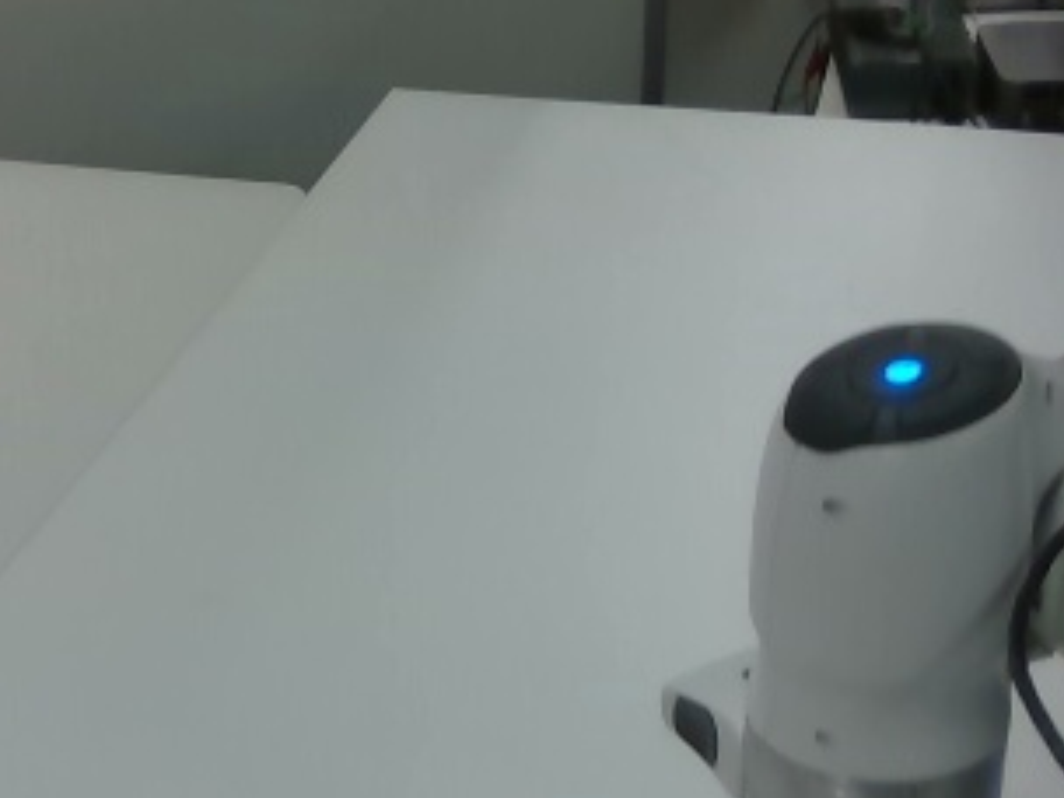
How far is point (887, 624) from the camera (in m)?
0.666
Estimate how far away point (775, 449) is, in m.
0.676
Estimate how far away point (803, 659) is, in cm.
69.0
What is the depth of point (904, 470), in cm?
64.1
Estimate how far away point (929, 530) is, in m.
0.648
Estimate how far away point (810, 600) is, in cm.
67.6
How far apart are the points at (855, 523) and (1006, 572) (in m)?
0.054
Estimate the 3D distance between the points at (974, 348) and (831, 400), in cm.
4.7
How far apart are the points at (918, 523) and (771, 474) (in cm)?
5.2
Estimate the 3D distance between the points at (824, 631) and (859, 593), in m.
0.020
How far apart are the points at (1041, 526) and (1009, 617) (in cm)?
3.5
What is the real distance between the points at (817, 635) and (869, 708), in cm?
3.2
